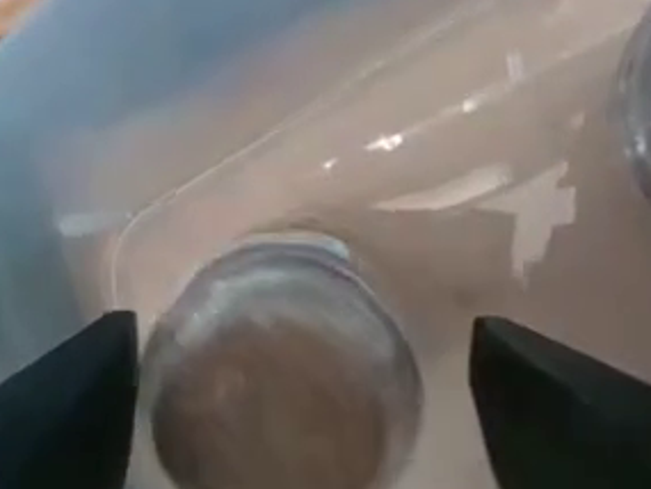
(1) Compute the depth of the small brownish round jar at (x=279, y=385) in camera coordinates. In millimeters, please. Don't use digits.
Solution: ninety-five millimetres
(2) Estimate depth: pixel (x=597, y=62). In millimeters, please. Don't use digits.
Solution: one hundred thirty-seven millimetres
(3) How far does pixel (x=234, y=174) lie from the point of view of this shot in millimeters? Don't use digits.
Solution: one hundred sixty-five millimetres
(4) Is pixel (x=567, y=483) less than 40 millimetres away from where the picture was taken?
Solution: no
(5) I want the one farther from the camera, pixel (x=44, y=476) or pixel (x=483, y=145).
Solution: pixel (x=483, y=145)
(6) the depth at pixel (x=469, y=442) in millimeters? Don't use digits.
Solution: one hundred fifty-four millimetres
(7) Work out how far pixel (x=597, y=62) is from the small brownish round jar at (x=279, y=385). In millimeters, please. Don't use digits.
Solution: eighty-four millimetres
